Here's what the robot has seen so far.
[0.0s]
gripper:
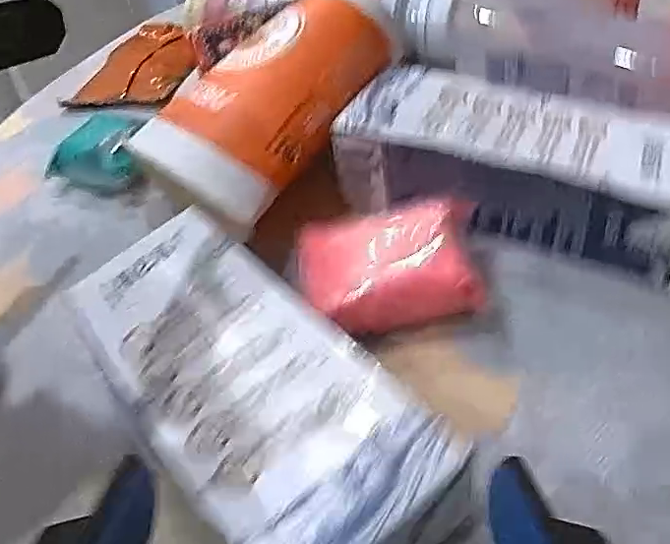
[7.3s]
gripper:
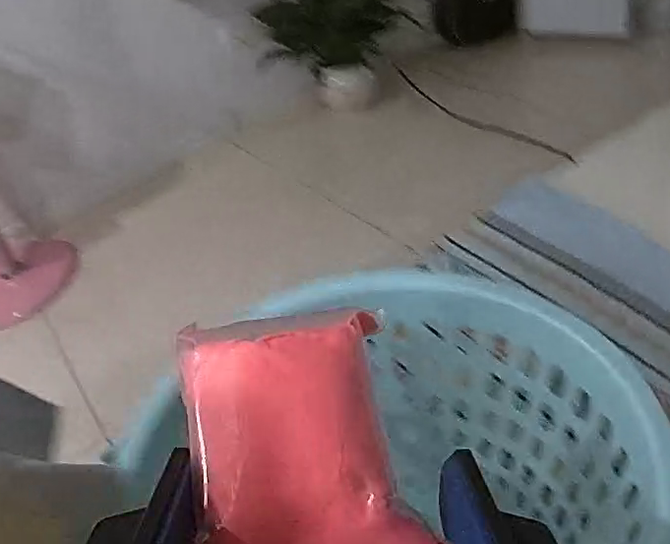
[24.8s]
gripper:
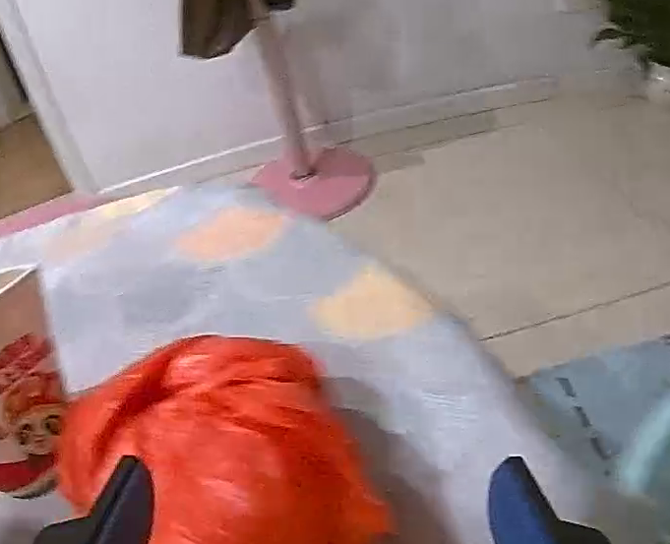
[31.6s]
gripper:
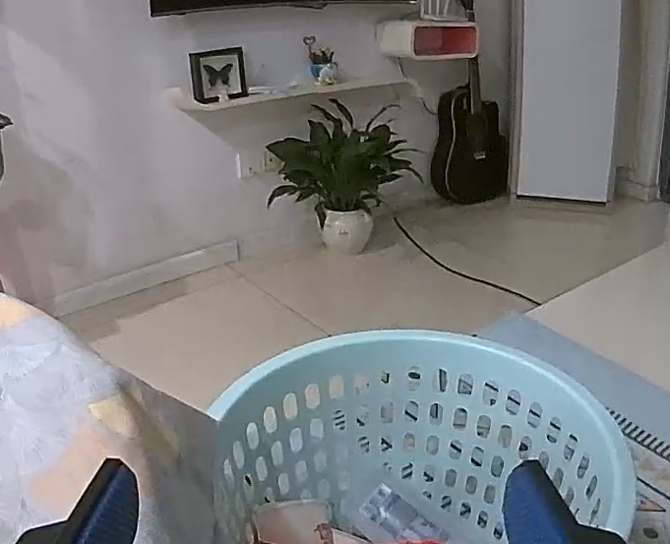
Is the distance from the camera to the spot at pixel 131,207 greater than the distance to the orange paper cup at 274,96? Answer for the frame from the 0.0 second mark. Yes
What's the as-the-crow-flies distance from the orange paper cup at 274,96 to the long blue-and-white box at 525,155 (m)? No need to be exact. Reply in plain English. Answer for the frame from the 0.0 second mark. The distance from the orange paper cup at 274,96 to the long blue-and-white box at 525,155 is 0.09 m.
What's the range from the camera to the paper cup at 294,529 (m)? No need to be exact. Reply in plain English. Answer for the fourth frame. The camera is separated from the paper cup at 294,529 by 0.42 m.
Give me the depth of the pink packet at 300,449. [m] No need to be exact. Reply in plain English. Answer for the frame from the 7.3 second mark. The pink packet at 300,449 has a depth from the camera of 0.12 m.
